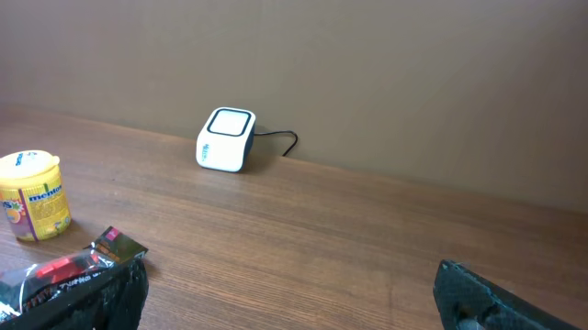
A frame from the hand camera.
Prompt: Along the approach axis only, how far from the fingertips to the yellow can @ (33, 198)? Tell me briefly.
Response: Approx. 201 millimeters.

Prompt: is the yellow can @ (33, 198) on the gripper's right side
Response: no

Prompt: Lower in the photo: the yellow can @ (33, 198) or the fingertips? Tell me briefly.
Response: In the photo, the fingertips appear lower than the yellow can @ (33, 198).

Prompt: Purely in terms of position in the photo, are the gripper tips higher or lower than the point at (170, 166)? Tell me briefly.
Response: The gripper tips are lower in the photo.

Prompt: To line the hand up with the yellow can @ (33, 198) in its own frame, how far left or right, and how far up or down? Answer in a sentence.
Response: It's 280 millimeters to the left and 95 millimeters down in the gripper's frame.

